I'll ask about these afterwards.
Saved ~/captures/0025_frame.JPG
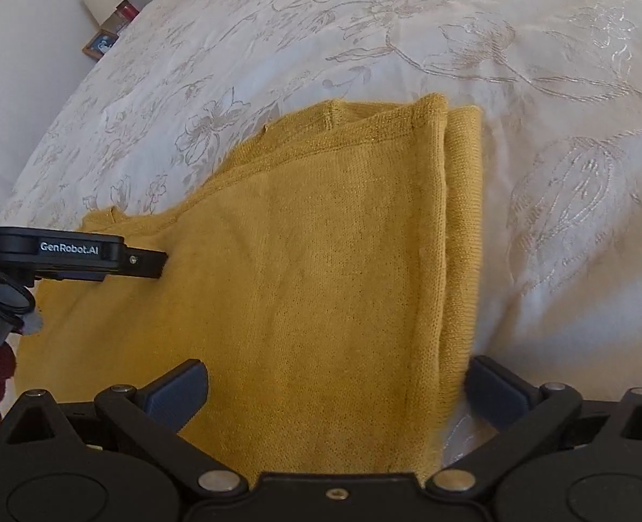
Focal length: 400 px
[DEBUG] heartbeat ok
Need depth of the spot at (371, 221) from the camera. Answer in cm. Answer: 14.8cm
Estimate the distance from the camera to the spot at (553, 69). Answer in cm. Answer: 13.4cm
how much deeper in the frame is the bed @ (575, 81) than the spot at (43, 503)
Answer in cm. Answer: 8.4cm
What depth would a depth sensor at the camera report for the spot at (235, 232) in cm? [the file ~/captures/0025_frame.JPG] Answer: 18.8cm
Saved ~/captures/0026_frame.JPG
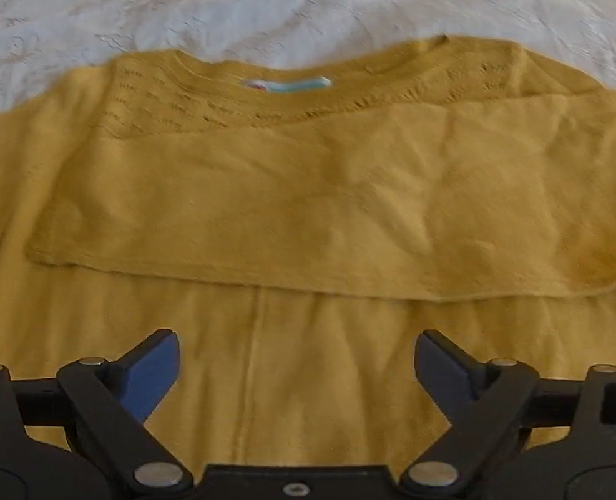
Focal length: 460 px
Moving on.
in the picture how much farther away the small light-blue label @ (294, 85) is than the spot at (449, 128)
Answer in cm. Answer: 4.0cm
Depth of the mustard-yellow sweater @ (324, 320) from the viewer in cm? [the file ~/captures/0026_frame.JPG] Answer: 21.2cm
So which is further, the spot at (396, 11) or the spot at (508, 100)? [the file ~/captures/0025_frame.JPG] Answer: The spot at (396, 11)
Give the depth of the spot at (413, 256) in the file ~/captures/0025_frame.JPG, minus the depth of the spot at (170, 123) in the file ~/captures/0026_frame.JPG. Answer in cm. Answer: -15.3cm
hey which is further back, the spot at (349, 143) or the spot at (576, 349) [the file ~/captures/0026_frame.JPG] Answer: The spot at (349, 143)
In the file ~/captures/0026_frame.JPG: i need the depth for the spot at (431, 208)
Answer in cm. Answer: 22.8cm
